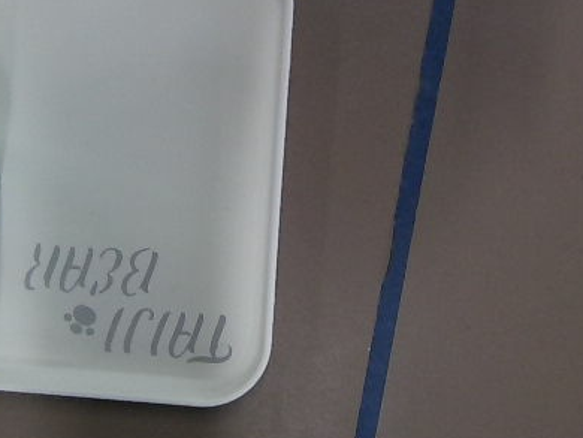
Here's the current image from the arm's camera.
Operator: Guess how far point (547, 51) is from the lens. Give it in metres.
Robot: 0.322 metres
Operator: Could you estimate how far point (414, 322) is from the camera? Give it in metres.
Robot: 0.337 metres
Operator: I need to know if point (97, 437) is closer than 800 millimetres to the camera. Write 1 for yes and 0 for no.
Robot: 1
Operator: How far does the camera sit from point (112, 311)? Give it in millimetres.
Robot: 337 millimetres
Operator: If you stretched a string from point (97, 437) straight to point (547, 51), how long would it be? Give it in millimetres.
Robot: 287 millimetres
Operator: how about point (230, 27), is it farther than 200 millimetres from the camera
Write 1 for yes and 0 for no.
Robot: 1
